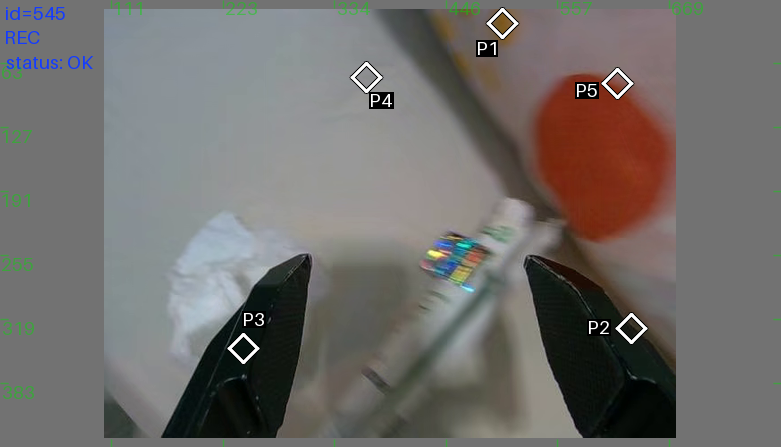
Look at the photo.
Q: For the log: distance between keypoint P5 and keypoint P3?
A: 169 mm
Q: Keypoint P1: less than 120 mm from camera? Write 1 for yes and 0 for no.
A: 0
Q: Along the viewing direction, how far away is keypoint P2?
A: 74 mm
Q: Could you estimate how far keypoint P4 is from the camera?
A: 282 mm
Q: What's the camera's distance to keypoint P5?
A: 152 mm
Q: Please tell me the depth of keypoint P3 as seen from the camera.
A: 70 mm
